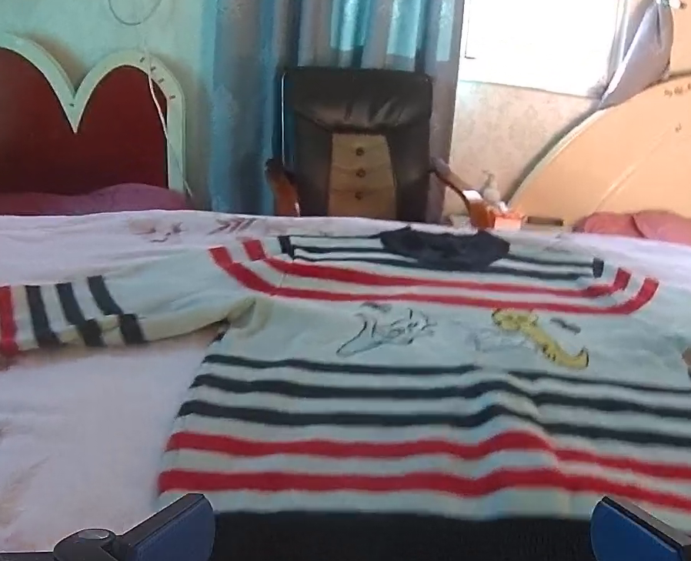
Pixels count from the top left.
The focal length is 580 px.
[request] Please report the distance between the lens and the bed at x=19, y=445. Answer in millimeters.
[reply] 354 millimeters
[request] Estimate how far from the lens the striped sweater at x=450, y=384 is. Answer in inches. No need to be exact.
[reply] 18 inches
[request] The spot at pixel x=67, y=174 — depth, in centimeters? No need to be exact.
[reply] 186 centimeters
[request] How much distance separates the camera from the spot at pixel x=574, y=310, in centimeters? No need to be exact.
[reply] 58 centimeters
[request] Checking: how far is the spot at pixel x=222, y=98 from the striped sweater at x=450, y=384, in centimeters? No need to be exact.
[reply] 156 centimeters
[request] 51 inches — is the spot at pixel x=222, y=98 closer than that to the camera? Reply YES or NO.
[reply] NO
